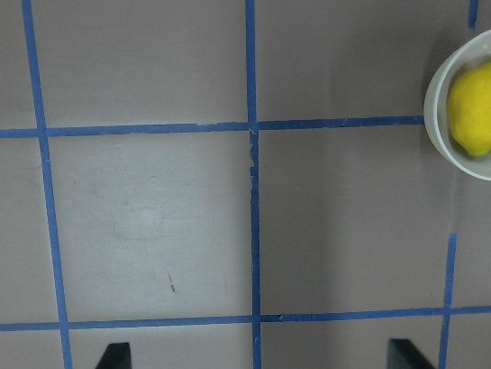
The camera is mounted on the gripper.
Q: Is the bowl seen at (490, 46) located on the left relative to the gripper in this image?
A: Nope
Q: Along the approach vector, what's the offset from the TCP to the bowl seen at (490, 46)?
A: 302 millimetres in the pointing direction.
